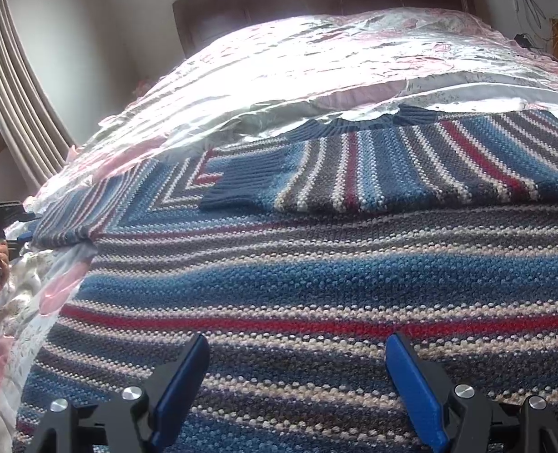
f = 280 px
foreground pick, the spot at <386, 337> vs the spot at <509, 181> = the spot at <386, 337>
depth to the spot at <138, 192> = 0.34 m
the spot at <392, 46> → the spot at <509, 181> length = 0.72 m
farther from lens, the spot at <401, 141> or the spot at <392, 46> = the spot at <392, 46>
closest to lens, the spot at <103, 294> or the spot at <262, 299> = the spot at <262, 299>
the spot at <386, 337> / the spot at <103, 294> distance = 0.22 m
